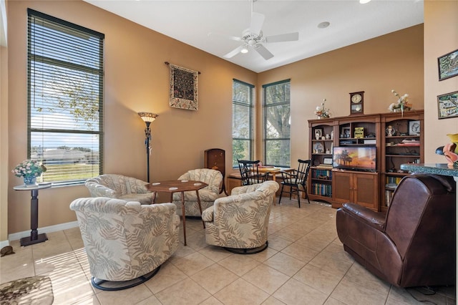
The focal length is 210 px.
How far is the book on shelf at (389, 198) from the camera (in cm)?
411.7
